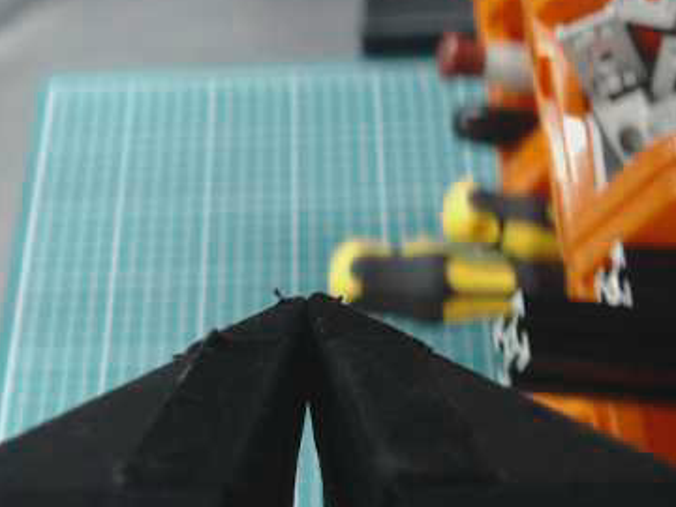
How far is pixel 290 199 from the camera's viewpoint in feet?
2.198

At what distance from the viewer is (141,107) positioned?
28.04 inches

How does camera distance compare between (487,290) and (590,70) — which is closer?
(590,70)

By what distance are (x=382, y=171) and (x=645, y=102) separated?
1.047ft

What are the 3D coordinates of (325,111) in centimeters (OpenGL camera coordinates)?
(-0.7, 8.2, -70.6)

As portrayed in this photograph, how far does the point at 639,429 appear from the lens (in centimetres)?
32.4

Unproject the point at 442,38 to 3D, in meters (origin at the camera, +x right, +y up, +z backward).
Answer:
(0.061, 0.126, -0.724)

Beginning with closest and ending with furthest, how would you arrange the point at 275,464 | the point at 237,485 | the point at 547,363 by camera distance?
the point at 237,485, the point at 275,464, the point at 547,363

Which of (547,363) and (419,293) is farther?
(419,293)

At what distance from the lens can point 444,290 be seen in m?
0.422

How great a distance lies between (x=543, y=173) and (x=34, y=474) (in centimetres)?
38.6

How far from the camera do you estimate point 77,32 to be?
2.469ft

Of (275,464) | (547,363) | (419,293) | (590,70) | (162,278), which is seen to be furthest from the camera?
(162,278)

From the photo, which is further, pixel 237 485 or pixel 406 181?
pixel 406 181

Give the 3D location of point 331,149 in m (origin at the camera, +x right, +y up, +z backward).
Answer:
(-0.004, 0.059, -0.690)

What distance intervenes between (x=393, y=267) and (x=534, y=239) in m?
0.055

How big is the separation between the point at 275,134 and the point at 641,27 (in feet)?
1.135

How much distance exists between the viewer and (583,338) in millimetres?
304

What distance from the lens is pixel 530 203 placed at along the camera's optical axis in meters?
0.444

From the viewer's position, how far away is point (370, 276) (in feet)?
1.376

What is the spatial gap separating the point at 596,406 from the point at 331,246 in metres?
0.332

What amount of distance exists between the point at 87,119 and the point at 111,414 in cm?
62.6

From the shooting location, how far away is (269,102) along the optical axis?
0.712 meters
